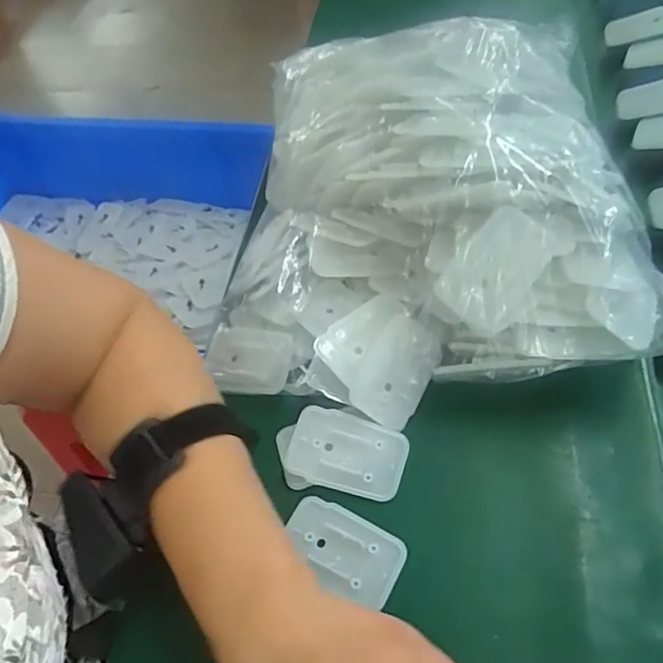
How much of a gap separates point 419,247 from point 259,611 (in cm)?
23.4

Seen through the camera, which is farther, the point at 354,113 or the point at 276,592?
the point at 354,113

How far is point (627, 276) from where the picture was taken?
0.990 ft

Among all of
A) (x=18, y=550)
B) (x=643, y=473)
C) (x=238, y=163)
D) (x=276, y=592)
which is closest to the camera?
(x=18, y=550)

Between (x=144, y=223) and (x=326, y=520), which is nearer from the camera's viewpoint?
(x=326, y=520)

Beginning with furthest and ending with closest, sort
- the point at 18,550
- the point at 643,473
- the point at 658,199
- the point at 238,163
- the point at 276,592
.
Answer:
the point at 238,163 > the point at 658,199 > the point at 643,473 > the point at 276,592 > the point at 18,550

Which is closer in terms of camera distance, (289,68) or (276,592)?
(276,592)

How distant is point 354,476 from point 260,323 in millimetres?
126

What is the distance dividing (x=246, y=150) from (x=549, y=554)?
2.110 feet

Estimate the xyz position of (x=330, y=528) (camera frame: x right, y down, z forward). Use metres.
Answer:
(0.000, 0.113, 0.315)

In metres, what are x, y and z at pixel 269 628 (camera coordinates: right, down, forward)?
(-0.026, 0.127, 0.235)

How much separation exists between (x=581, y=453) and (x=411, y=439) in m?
0.10

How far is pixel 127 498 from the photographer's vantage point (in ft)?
0.95

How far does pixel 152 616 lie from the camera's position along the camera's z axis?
1.028ft

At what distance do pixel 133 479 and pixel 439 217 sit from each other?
0.785ft

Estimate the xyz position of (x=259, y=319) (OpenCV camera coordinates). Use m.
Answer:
(-0.049, -0.008, 0.389)

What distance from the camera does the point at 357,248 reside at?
387 millimetres

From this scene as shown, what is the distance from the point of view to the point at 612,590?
27.1 centimetres

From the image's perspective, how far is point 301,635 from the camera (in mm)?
228

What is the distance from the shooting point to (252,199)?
2.737ft

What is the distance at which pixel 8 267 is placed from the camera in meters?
0.24

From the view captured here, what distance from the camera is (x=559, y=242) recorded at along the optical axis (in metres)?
0.32

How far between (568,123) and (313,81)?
0.653 ft
